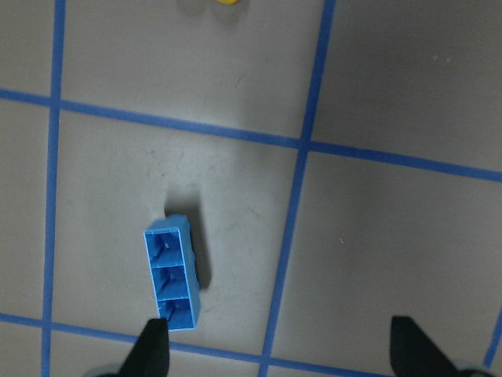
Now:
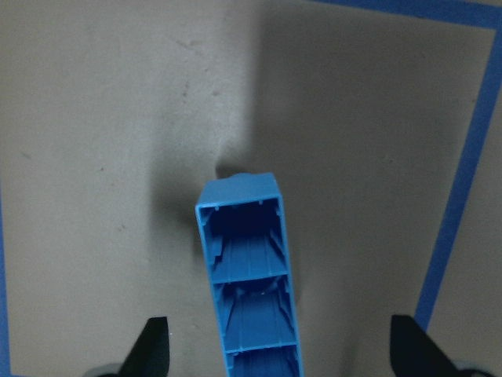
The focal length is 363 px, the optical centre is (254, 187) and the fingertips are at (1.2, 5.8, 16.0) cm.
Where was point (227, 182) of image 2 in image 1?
[165, 219]
